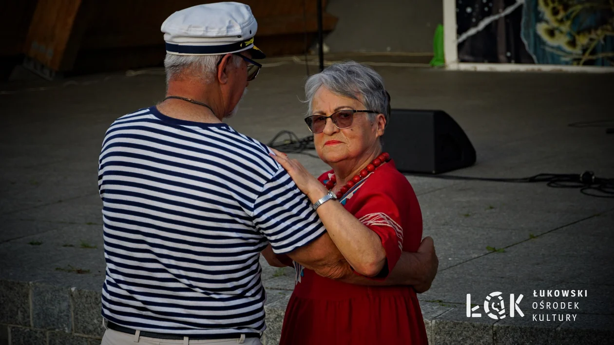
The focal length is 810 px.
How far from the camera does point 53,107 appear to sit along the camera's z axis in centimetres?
1323

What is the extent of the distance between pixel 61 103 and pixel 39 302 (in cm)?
962

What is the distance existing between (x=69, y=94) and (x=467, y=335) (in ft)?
41.1

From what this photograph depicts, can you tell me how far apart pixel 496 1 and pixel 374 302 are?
49.5 ft

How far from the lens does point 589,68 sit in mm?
16125

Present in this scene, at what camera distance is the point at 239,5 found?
7.52 ft

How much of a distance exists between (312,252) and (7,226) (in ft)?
14.2

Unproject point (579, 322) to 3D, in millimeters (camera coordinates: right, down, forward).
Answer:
(1238, 683, 3670)

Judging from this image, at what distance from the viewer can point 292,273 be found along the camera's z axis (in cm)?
464

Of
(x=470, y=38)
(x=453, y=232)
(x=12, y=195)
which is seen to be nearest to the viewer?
(x=453, y=232)

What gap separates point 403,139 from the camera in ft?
25.4

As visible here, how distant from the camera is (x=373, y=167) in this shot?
2637 millimetres

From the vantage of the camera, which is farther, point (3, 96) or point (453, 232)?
point (3, 96)

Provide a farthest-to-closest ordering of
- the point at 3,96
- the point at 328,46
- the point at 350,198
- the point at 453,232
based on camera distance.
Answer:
the point at 328,46
the point at 3,96
the point at 453,232
the point at 350,198

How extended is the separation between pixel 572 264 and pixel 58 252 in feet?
10.4

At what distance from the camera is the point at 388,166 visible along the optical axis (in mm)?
2641

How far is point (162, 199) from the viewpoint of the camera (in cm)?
211

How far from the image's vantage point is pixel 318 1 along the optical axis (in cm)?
911

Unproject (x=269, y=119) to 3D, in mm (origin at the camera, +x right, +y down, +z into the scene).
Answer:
(-524, -740, 11336)

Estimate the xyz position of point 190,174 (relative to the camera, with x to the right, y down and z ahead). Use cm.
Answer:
(-30, 1, 208)

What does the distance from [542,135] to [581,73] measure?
716 centimetres

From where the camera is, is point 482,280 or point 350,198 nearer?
point 350,198

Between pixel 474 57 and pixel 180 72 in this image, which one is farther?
pixel 474 57
